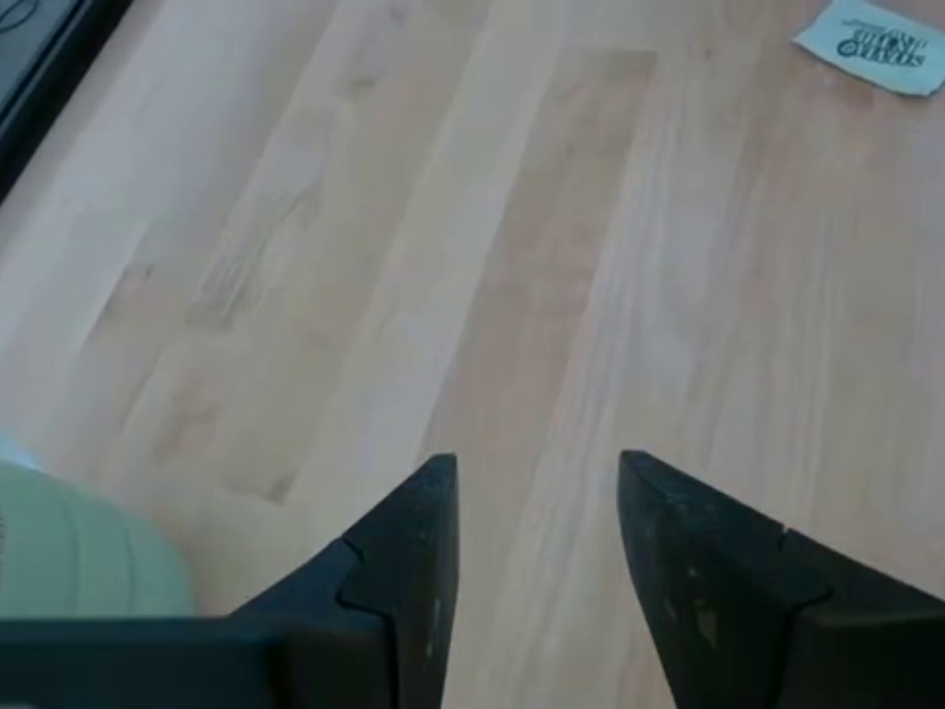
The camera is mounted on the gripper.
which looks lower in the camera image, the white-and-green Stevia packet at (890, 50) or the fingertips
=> The fingertips.
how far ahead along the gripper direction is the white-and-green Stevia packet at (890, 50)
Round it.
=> 0.20 meters.
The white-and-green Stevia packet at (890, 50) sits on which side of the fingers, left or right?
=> Right.
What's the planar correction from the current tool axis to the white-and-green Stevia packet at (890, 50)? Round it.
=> 0.17 meters right, then 0.09 meters up.
